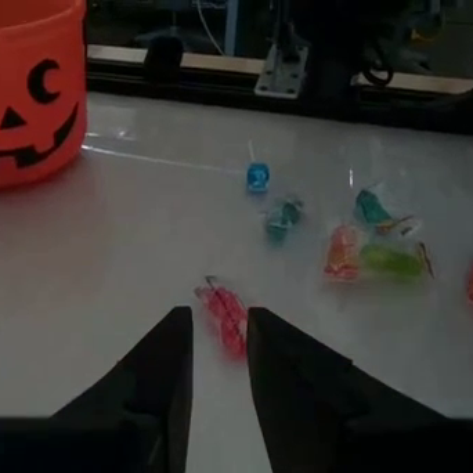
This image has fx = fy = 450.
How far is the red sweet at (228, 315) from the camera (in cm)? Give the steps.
Real span ≈ 2.1 cm
Opposite edges: (215, 323), (244, 307)
Span in pixels = √((244 − 215)² + (323 − 307)²) = 33 px
Depth = focal length × real span / span in pixels = 450 × 2.1 / 33 = 28.6 cm
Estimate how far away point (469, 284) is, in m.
0.298
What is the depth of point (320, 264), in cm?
32.0
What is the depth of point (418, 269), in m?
0.303
